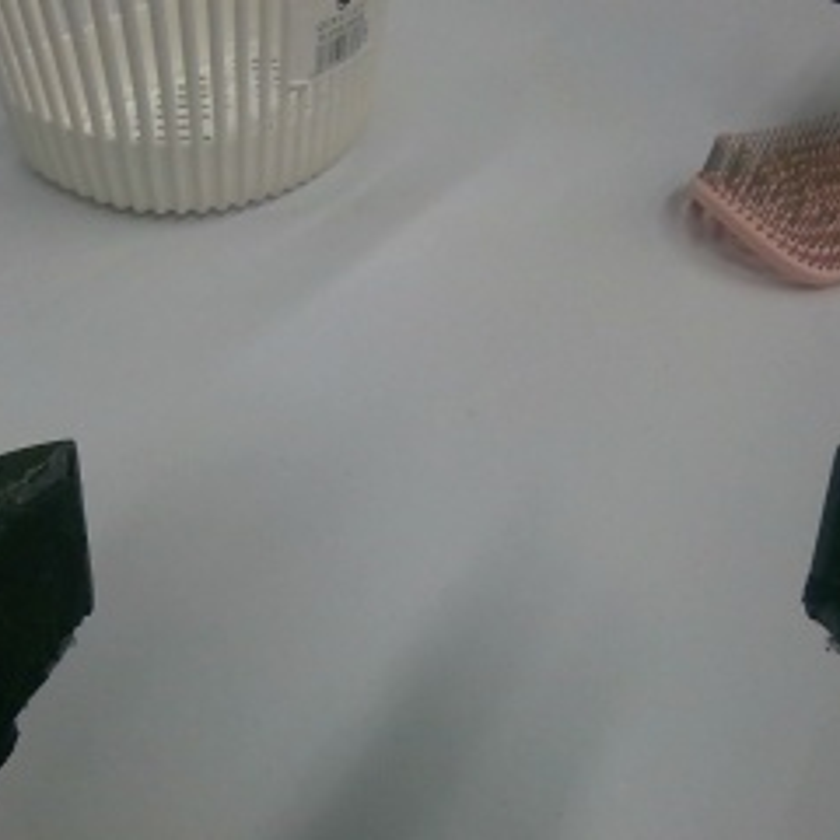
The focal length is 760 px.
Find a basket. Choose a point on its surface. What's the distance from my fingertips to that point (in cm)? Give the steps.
Where the fingertips would meet: at (446, 470), depth: about 11.4 cm
Basket: at (187, 103), depth: about 23.8 cm
Forward = object depth - fingertip depth = 23.8 - 11.4 = 12.4 cm
Right of the fingertips: about -7.1 cm
Down from the fingertips: about -10.7 cm
Distance = sqrt(forward^2 + right^2 + down^2) = sqrt(12.4^2 + (-7.1)^2 + (-10.7)^2) = 17.9 cm
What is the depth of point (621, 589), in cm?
20.0
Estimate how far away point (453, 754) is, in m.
0.169
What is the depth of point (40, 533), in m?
0.078
